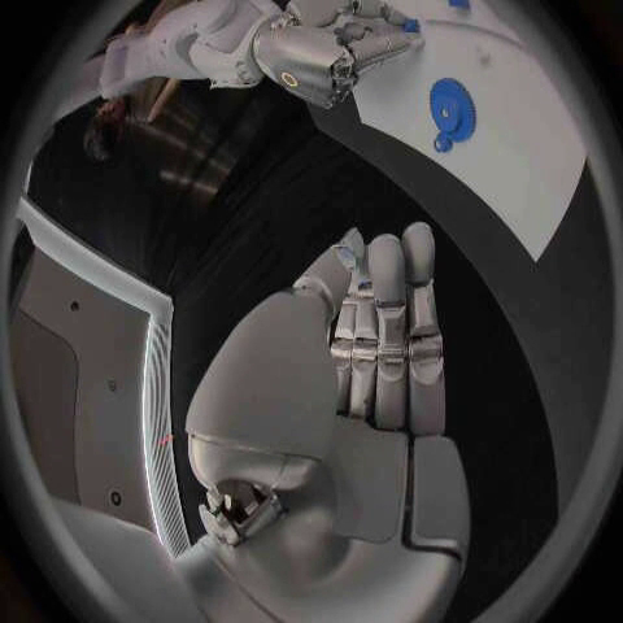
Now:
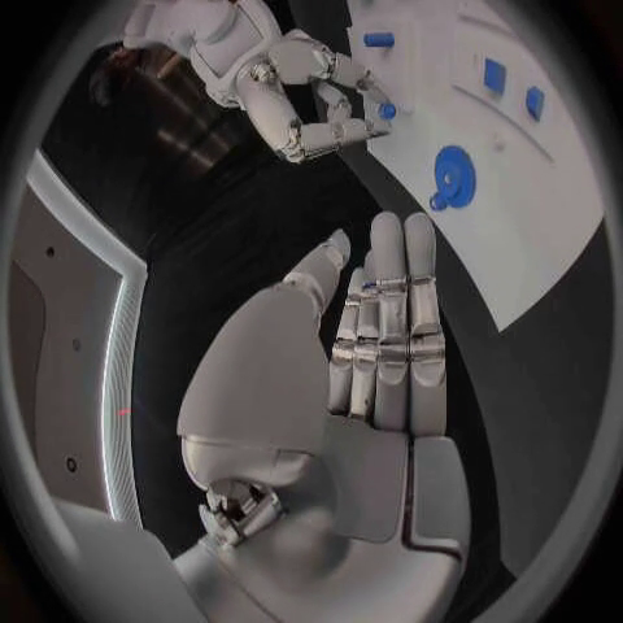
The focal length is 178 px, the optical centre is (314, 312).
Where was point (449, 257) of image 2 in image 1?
[466, 198]
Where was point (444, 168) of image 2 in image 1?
[439, 103]
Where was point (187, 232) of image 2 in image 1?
[204, 260]
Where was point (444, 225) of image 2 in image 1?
[453, 164]
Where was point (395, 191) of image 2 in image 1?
[397, 152]
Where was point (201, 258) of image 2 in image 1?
[222, 280]
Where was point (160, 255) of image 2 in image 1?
[182, 286]
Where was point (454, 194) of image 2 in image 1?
[456, 126]
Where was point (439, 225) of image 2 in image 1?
[448, 167]
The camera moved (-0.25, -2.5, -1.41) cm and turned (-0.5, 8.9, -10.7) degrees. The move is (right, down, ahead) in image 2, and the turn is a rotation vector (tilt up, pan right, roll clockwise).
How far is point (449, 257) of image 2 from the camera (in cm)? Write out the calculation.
In image 1: (466, 198)
Lens distortion: too large to triangulate
Depth by eye ≈ 23.0 cm
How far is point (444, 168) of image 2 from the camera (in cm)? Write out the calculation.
In image 1: (439, 103)
Lens distortion: too large to triangulate
Depth by eye ≈ 14.6 cm
